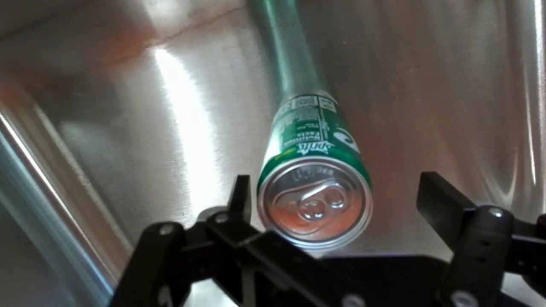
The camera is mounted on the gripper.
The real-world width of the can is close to 0.047m.
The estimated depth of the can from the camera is 0.141m.
